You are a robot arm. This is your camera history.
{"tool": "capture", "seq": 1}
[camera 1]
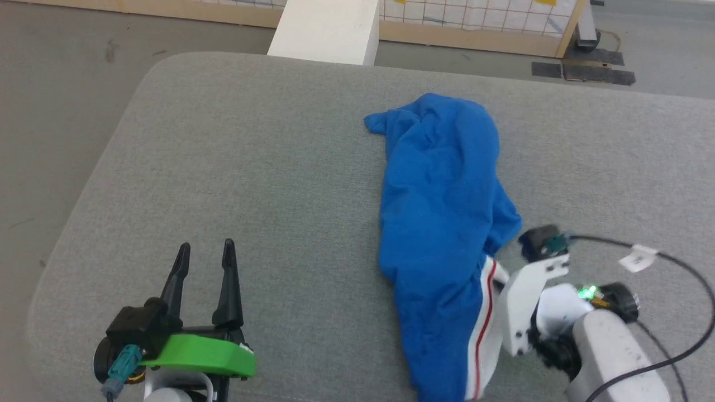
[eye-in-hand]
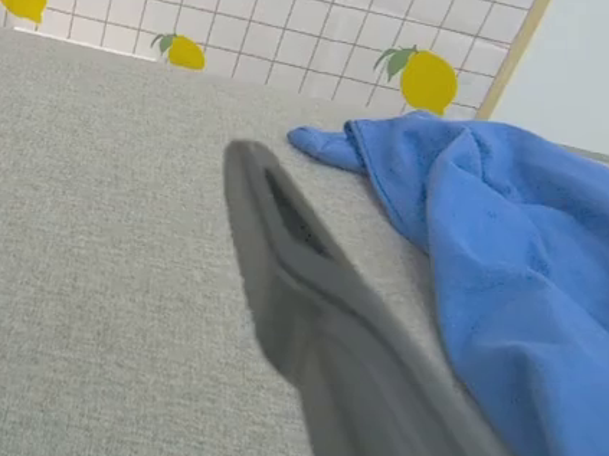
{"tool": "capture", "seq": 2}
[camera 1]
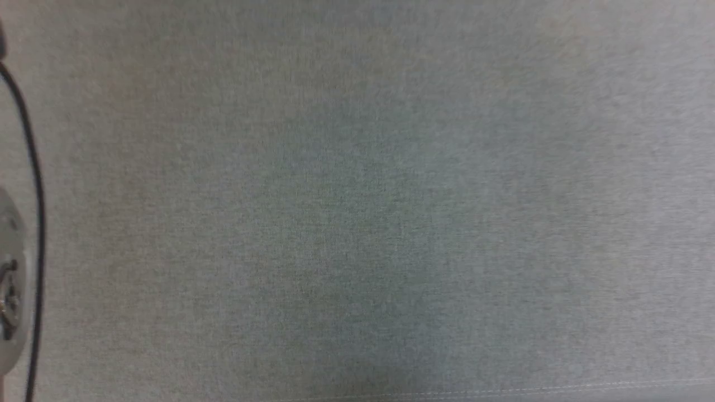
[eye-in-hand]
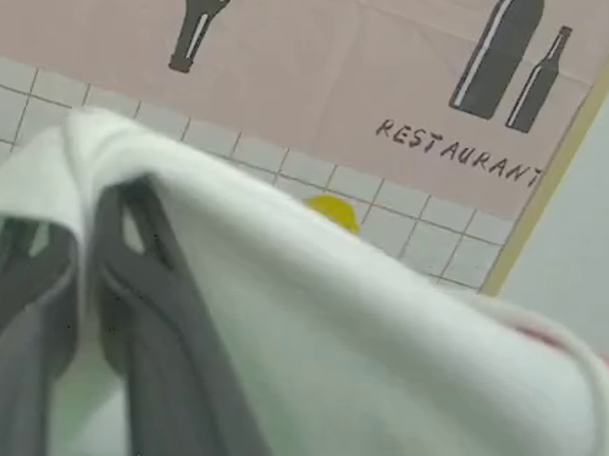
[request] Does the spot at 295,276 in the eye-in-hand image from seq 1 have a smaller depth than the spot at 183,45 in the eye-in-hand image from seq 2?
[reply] yes
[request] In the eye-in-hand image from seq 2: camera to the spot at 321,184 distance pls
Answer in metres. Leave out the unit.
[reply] 0.711
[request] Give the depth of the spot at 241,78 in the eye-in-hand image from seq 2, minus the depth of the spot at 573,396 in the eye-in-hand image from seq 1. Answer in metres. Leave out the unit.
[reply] 0.357
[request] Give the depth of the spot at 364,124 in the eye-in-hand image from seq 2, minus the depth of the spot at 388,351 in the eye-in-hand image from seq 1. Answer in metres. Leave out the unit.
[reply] 0.620
